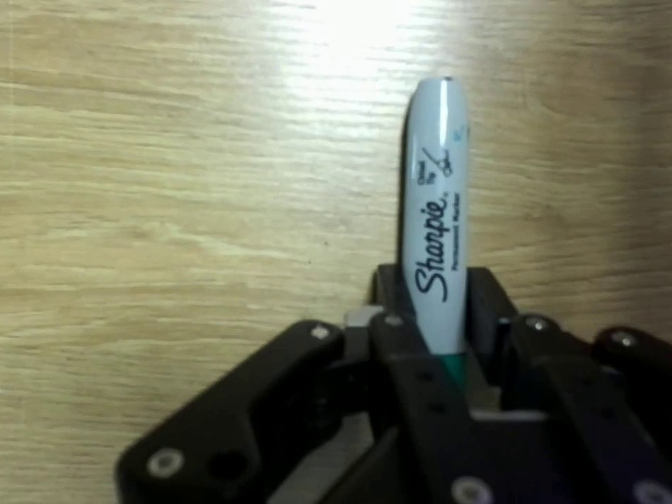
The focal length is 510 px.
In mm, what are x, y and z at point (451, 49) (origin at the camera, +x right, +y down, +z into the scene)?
(39, -68, 172)

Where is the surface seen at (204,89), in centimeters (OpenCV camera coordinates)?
(-4.3, -5.3, 16.8)

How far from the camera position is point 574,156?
177 millimetres

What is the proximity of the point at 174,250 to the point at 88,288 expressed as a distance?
31 mm

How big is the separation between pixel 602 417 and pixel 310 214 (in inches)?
4.26

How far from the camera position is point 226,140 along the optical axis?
169mm

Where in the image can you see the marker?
(434, 209)

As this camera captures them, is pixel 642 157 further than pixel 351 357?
Yes

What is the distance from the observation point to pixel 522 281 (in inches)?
7.01

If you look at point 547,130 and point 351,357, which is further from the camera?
point 547,130

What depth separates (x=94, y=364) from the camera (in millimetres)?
172

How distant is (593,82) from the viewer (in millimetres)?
176

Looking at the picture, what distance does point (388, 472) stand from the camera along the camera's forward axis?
3.27 inches

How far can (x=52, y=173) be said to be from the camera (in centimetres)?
16.6

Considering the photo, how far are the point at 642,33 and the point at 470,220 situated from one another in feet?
0.28

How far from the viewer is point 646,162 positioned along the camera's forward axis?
0.18m

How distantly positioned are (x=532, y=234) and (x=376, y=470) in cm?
11.9
